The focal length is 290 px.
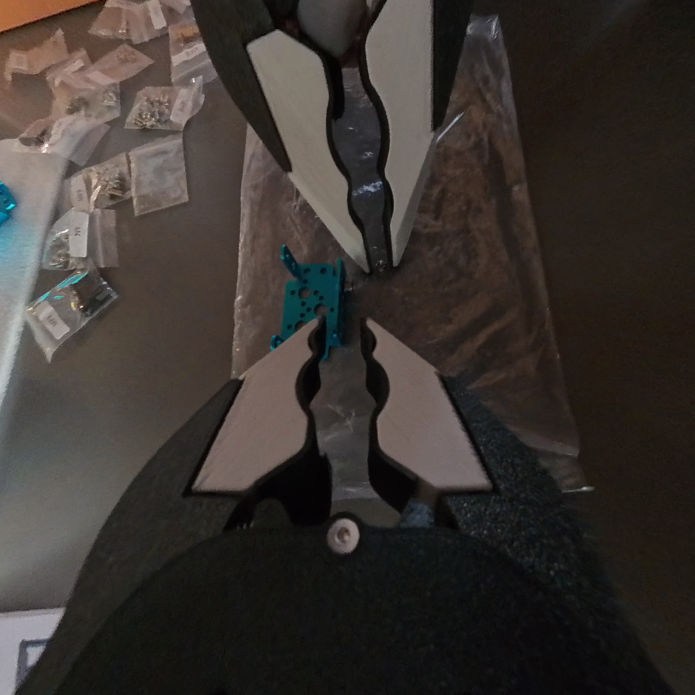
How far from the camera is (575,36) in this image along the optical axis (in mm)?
185

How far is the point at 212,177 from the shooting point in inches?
7.91

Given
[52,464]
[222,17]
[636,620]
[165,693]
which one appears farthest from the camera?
[52,464]

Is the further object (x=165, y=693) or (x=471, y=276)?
(x=471, y=276)

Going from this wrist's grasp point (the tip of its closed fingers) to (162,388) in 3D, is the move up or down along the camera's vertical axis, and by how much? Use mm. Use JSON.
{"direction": "down", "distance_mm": 39}

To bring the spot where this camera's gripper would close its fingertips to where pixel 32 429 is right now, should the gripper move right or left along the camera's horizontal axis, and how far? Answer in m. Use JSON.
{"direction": "left", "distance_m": 0.195}

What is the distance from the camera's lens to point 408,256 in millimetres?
171

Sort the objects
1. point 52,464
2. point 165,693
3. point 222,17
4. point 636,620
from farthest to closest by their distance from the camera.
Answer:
point 52,464, point 636,620, point 222,17, point 165,693

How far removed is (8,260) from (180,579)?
0.283 m

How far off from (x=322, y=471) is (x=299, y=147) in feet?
0.498

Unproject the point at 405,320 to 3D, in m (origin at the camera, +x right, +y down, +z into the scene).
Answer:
(0.033, -0.015, 0.164)

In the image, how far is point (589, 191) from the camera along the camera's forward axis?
0.164 meters

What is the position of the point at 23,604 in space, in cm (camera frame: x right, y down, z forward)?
(-17.7, 14.1, 16.0)

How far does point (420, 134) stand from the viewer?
0.120 metres

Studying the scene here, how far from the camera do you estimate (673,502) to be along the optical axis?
0.131 meters

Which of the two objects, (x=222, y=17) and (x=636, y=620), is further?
(x=636, y=620)

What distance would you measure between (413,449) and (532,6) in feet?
0.983

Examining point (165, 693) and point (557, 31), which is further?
point (557, 31)

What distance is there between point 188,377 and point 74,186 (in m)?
0.176

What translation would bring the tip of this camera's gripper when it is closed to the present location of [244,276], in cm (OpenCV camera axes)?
(-6.4, -3.0, 3.0)

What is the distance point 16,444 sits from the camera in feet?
0.591

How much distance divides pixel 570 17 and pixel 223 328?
29.9 cm

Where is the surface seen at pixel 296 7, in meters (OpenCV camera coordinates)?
(-0.018, -0.119, 0.102)

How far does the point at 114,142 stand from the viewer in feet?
0.717

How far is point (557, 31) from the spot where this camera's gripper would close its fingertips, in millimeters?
235

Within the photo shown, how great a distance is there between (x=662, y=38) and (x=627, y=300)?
0.172 meters

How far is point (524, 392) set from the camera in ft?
0.486
